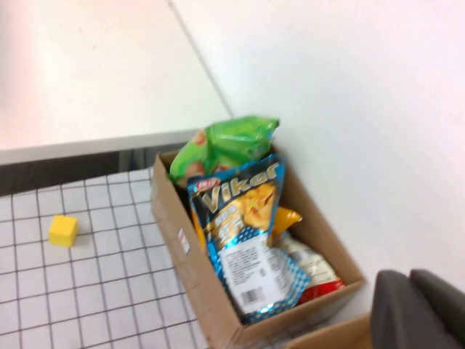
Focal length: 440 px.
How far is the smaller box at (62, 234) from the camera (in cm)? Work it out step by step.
Real size: about 4.8 cm
Endpoints: (60, 245), (66, 216)
Apparent size = sqrt((66 - 60)^2 + (245 - 216)^2) = 30 px
Depth = focal length * real size / apparent size = 440 * 4.8 / 30 = 70.4 cm
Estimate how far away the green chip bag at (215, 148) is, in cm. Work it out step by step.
Real size: about 16.7 cm
Endpoints: (170, 166), (277, 126)
Apparent size = sqrt((277 - 170)^2 + (166 - 126)^2) = 114 px
Depth = focal length * real size / apparent size = 440 * 16.7 / 114 = 64.5 cm
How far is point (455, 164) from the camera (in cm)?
47.6
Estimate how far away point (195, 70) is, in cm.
98.7
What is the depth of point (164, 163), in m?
0.695
